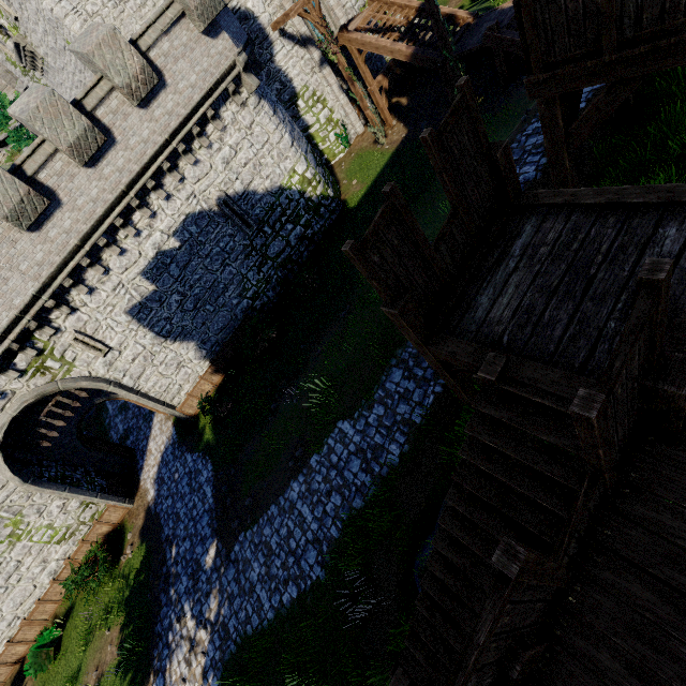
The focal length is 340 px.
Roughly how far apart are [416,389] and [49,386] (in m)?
14.4

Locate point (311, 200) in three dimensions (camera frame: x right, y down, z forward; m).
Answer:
(-1.75, -7.85, 18.97)

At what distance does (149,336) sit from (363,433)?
11446 millimetres

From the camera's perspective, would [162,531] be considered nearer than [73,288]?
No

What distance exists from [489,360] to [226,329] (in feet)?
51.2

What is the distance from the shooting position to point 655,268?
2.08 metres

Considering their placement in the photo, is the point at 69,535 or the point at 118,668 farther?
the point at 69,535

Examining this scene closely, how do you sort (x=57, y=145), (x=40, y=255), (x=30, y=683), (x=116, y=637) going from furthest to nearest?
(x=30, y=683) > (x=116, y=637) > (x=40, y=255) > (x=57, y=145)

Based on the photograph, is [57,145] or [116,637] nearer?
[57,145]

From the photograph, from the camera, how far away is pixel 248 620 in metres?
10.4

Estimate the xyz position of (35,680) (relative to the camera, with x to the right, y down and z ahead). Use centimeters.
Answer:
(-1234, 1354, 1378)

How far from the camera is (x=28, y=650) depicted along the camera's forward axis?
15992 mm

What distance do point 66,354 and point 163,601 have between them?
10.3 m

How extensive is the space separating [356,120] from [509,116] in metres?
12.5

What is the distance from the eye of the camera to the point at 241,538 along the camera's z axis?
39.5 ft

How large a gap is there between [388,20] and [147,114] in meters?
14.4

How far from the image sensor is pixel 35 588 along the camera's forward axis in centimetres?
1564

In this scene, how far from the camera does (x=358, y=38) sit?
1812 centimetres

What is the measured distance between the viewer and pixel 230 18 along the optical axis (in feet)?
50.2

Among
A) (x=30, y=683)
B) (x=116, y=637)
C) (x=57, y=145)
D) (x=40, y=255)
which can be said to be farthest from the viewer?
(x=30, y=683)

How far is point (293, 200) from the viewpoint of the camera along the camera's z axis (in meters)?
18.3

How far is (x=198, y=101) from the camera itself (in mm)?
13969

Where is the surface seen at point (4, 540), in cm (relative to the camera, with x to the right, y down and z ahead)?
(-1419, 830, 1439)
